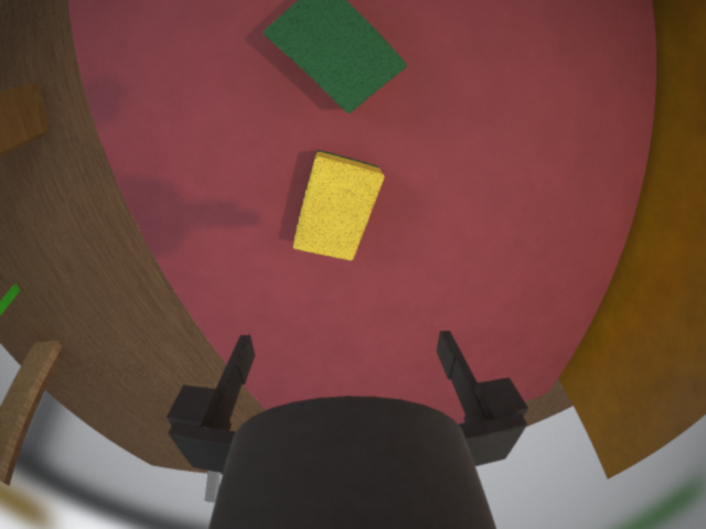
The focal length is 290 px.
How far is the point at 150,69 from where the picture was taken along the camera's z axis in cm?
17.7

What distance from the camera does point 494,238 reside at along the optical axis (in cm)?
32.1

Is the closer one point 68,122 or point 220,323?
point 220,323

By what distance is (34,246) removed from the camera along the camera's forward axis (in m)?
1.051

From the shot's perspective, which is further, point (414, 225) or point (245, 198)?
point (414, 225)

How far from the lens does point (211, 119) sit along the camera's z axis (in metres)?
0.217

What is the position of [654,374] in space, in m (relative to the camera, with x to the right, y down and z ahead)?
(0.583, 0.212, 0.319)

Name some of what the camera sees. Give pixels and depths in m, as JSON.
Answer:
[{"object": "sponge", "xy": [337, 205], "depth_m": 0.250}]

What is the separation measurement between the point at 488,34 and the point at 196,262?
15.04 inches

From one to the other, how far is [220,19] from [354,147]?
0.171 metres

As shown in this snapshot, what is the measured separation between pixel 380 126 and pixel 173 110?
0.190m

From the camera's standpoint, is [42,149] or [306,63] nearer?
[306,63]

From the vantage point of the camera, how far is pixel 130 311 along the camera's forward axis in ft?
4.635

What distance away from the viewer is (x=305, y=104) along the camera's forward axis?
0.725ft

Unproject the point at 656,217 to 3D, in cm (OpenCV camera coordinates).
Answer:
(52.6, -8.1, 30.5)

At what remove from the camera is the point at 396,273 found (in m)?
0.337

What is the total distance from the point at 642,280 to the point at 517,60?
1.571 feet

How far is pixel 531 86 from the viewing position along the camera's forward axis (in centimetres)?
21.6
